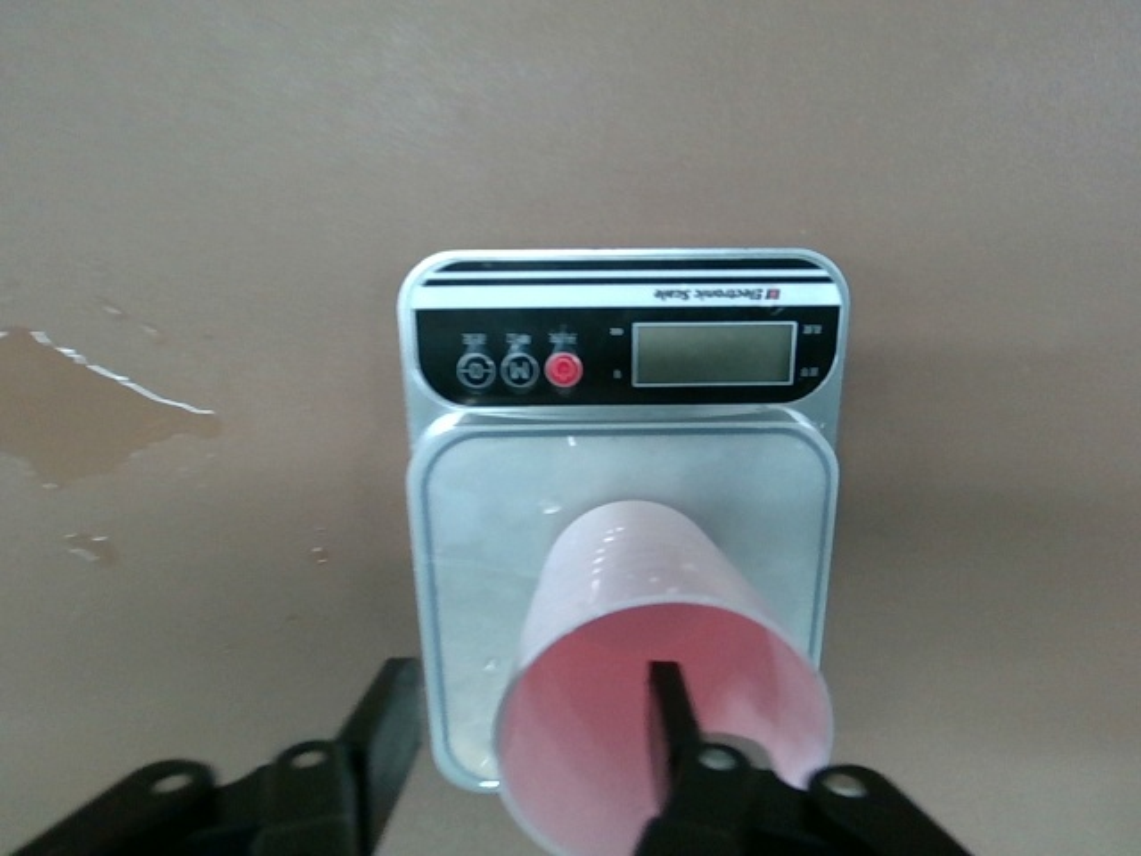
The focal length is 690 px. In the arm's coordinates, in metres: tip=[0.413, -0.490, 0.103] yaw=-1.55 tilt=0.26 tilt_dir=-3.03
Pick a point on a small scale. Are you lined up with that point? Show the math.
Small scale: at (482, 535)
Where the gripper would land: (532, 696)
Gap right in the picture ≈ -0.020 m
Gap up in the picture ≈ 0.001 m
Picture right, in the arm's axes = (cos(yaw), sin(yaw)) = (cos(-1.55), sin(-1.55)) = (0.021, -1.000)
Picture up, in the arm's axes = (-sin(yaw), cos(yaw)) = (1.000, 0.021)
Move = gap right × picture right + gap up × picture up = -0.020 × (0.021, -1.000) + 0.001 × (1.000, 0.021) = (0.001, 0.020) m
Goal = tip + move = (0.413, -0.490) + (0.001, 0.020) = (0.414, -0.470) m
Distance to move = √(0.001² + 0.020²) = 0.02002 m
Lined up (within 0.02 m)? 0.02002 ≥ 0.02, so no
